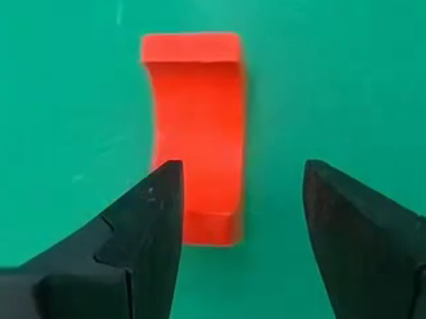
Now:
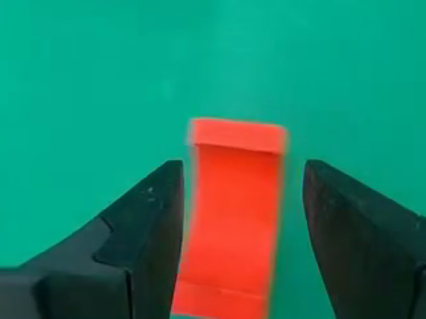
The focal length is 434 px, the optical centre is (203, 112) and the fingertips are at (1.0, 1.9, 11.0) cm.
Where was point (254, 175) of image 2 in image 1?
[212, 87]
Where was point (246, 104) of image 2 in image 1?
[199, 15]
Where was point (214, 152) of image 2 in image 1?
[167, 69]
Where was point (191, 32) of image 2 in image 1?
out of view
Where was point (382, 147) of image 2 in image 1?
[348, 46]
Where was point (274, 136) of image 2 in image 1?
[230, 45]
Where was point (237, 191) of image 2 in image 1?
[193, 105]
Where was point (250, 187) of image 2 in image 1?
[206, 99]
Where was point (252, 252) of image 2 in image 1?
[218, 168]
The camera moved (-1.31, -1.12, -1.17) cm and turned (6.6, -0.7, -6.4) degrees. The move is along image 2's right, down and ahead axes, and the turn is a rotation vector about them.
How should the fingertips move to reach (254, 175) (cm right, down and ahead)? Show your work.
Match in image 1: (212, 87)
Lens distortion: small
Corrected for the turn = (212, 87) rotated by (-6.6, 0.7, 6.4) degrees = (217, 138)
Parallax in x = 217 - 254 = -37 px
Pixels from centre = 217 - 203 = 14 px
Depth = (focal length * move right - pixels from centre * move ahead) / parallax = (434 * (-1.31) - 14 * (-1.17)) / (-37) = (-568.54 - (-16.38)) / (-37) = -552.16 / (-37) = 14.9 cm
Right of the camera = (x - centre x) * depth / focal length = (254 - 203) * 14.9 / 434 = 1.8 cm
Down from the camera = (y - centre y) * depth / focal length = (175 - 112) * 14.9 / 434 = 2.2 cm
From the fingertips = (right, down, depth) - fingertips = (1.8, 2.2, 14.9) - (1.0, 1.9, 11.0) = (0.8, 0.3, 3.9) cm
Between the fingers? no
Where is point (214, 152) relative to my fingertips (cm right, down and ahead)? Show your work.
Match in image 1: (167, 69)
Lens distortion: small
Corrected for the turn = (167, 69) rotated by (-6.6, 0.7, 6.4) degrees = (175, 116)
Parallax in x = 175 - 214 = -39 px
Pixels from centre = 175 - 203 = -28 px
Depth = (focal length * move right - pixels from centre * move ahead) / parallax = (434 * (-1.31) - (-28) * (-1.17)) / (-39) = (-568.54 - 32.76) / (-39) = -601.3 / (-39) = 15.4 cm
Right of the camera = (x - centre x) * depth / focal length = (214 - 203) * 15.4 / 434 = 0.4 cm
Down from the camera = (y - centre y) * depth / focal length = (152 - 112) * 15.4 / 434 = 1.4 cm
From the fingertips = (right, down, depth) - fingertips = (0.4, 1.4, 15.4) - (1.0, 1.9, 11.0) = (-0.6, -0.5, 4.4) cm
Between the fingers? no
